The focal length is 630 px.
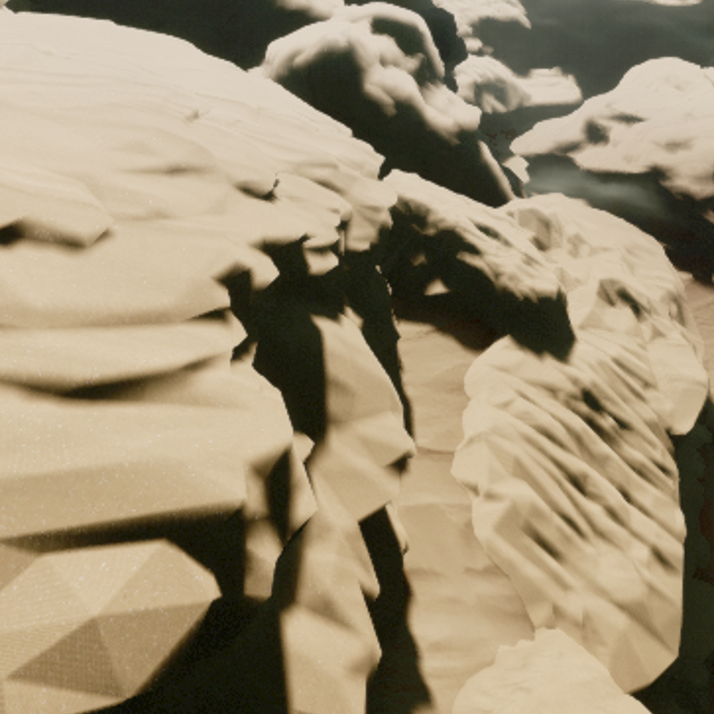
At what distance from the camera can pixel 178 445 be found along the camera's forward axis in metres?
5.85

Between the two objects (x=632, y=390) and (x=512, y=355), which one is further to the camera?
(x=632, y=390)

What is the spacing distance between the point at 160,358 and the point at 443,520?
265 inches

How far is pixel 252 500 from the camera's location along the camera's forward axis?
19.8ft

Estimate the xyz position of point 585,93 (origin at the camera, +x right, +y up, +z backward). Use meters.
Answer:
(20.63, 23.81, -52.84)

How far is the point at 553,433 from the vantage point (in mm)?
13642

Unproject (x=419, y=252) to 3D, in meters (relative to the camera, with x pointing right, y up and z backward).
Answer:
(1.63, 2.74, -15.84)

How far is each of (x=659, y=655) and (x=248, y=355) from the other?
962 cm

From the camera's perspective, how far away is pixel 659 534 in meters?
13.6

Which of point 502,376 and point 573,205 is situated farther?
point 573,205

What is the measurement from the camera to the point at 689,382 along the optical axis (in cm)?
1678

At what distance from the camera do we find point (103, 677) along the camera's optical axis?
4.80 m

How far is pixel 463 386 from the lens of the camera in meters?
14.1

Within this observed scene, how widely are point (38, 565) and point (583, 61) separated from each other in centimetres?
6411

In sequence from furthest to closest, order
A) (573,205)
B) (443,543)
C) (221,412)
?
1. (573,205)
2. (443,543)
3. (221,412)

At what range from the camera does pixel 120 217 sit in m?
7.56

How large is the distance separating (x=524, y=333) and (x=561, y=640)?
7079mm

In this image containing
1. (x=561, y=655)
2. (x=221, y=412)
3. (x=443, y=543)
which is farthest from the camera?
(x=443, y=543)

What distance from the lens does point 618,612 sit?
12.1 meters

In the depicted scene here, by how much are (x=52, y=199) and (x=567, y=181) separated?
33.9 metres

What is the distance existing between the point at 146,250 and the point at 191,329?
3.98 ft

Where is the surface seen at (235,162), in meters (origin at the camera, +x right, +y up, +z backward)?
(-1.95, 3.15, -9.76)

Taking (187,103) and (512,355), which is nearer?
(187,103)
